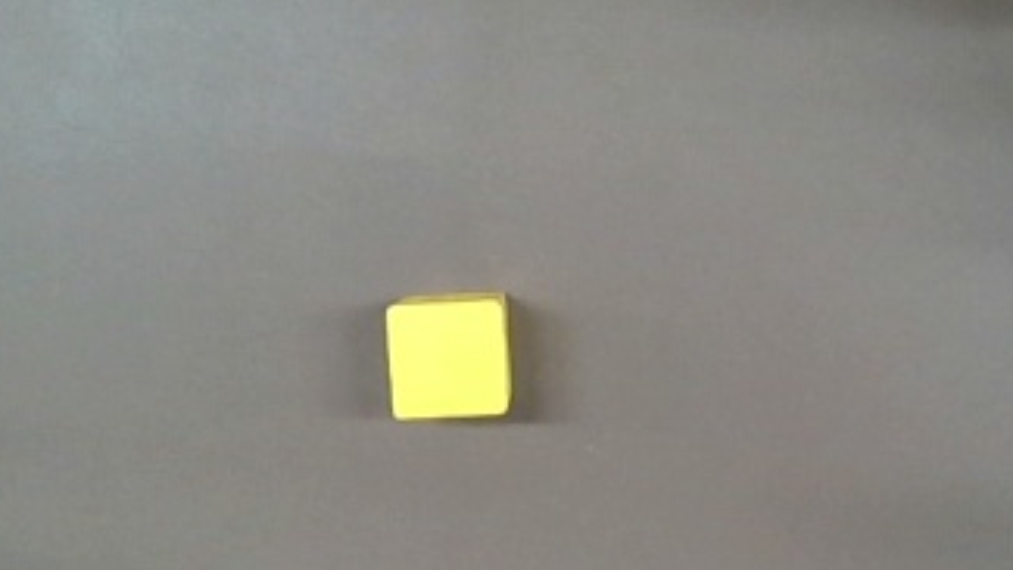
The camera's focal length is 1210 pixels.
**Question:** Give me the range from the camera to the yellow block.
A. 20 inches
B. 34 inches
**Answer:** A

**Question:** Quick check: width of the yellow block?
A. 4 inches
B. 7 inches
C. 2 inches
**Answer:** C

